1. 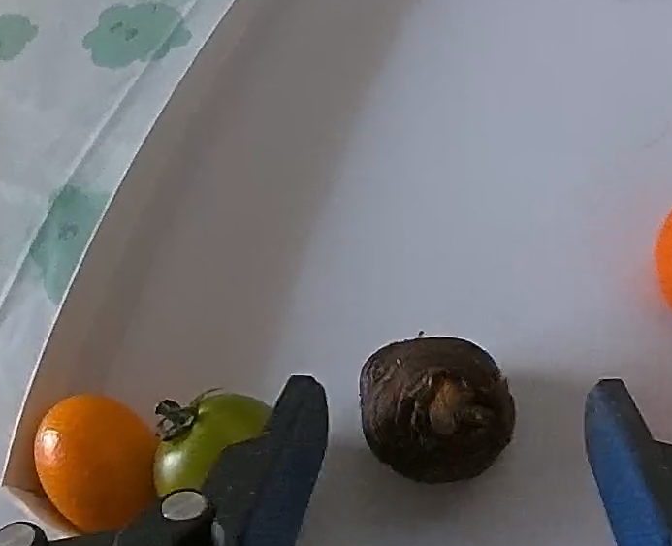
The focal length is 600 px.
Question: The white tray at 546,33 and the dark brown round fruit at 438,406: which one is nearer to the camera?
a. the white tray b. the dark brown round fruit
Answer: b

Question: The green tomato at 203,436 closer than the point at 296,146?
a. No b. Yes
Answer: b

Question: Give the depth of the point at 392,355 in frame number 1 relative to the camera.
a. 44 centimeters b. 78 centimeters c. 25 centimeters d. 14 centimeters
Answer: d

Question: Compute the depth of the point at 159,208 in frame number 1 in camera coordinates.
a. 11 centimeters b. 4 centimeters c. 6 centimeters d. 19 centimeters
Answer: d

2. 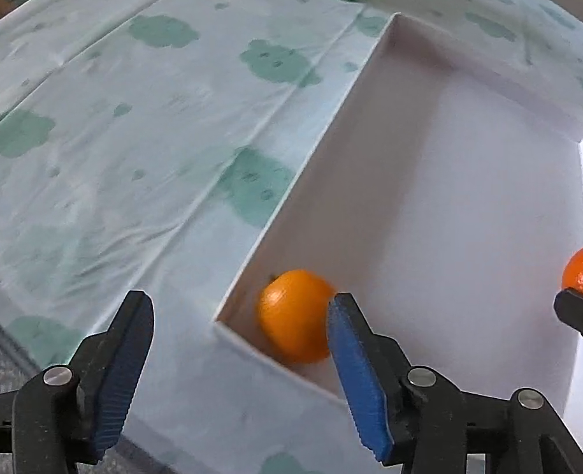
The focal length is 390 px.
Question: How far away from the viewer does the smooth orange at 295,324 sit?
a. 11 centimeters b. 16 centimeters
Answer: b

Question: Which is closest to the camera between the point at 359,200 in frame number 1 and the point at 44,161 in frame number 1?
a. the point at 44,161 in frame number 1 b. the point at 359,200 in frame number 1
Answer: b

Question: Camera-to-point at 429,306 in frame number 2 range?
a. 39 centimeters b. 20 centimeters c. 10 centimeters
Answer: b

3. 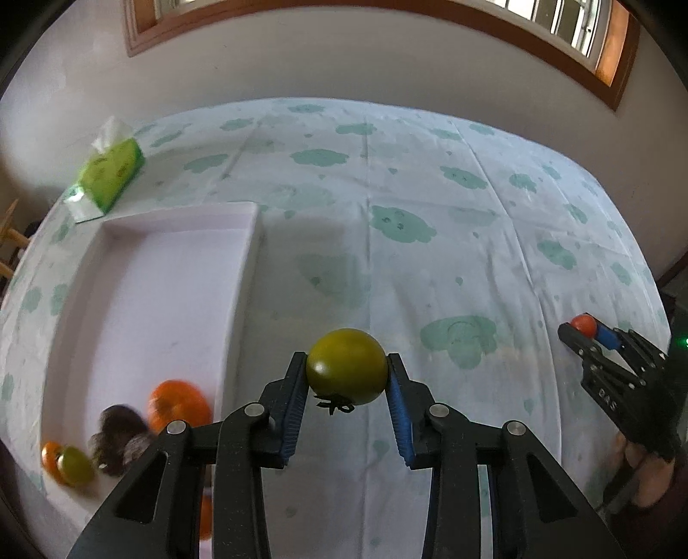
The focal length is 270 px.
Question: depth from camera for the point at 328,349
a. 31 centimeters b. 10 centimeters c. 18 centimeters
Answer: b

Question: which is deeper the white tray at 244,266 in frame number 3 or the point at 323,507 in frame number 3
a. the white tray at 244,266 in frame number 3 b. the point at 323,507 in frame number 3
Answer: a

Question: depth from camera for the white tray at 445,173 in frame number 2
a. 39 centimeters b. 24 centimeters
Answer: b

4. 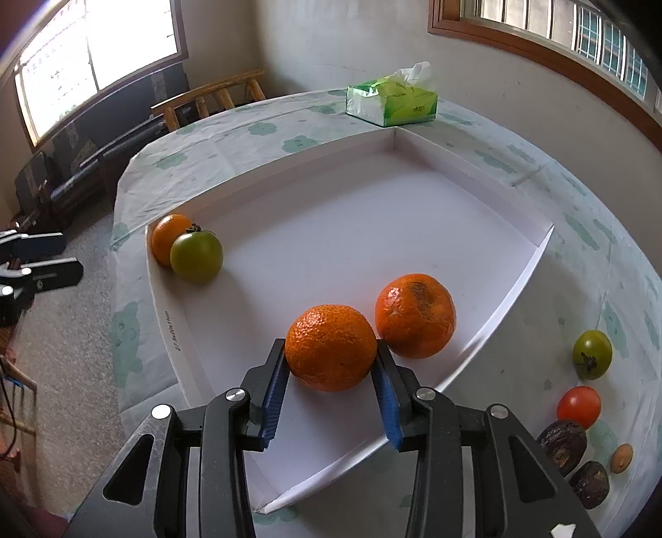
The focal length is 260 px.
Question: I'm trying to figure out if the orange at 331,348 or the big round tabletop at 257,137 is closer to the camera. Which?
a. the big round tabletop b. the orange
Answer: b

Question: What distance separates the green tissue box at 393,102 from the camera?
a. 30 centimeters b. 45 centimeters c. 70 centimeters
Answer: a

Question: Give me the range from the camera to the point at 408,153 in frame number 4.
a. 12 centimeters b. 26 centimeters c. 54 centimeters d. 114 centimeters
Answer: b

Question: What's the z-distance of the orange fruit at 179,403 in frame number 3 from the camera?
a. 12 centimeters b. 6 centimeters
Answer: a

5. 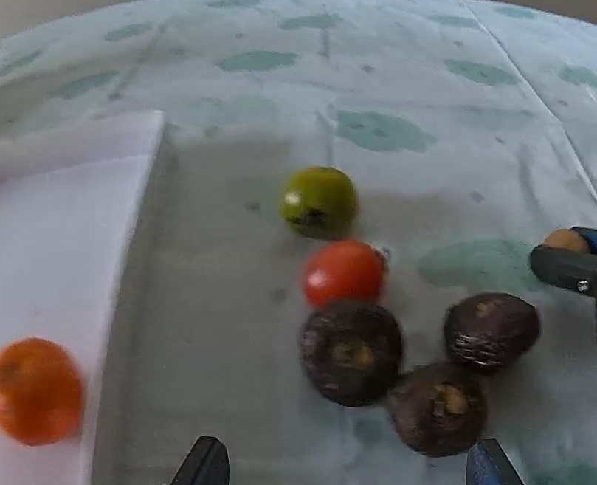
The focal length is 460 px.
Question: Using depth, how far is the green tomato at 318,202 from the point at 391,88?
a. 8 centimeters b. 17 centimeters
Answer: b

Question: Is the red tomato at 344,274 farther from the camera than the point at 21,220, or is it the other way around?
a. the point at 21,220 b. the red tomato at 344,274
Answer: a

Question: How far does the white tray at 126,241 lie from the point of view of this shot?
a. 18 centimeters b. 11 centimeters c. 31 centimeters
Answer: a

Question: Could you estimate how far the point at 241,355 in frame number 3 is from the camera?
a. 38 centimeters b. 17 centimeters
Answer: b

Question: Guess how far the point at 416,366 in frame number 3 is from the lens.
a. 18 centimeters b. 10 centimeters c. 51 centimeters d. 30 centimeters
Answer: a

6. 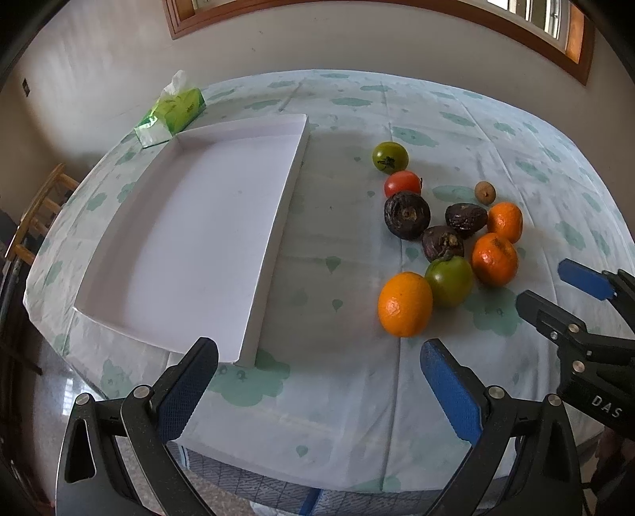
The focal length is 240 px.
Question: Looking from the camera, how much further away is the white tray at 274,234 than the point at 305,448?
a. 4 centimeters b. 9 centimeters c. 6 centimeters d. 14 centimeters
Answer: c

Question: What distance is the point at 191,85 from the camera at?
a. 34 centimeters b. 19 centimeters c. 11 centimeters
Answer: a

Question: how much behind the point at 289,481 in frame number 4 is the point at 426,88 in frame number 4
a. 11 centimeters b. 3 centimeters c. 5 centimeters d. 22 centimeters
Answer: d

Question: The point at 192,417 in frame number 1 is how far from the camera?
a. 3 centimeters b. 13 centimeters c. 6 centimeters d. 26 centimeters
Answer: b

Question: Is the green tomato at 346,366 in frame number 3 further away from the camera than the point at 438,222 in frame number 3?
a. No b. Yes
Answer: a

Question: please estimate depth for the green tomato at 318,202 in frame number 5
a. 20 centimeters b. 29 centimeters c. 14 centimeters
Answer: a

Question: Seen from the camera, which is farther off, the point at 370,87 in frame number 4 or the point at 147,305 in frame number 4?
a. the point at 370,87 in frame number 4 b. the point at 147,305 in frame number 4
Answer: a

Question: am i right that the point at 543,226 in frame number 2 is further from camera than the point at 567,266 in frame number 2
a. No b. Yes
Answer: b

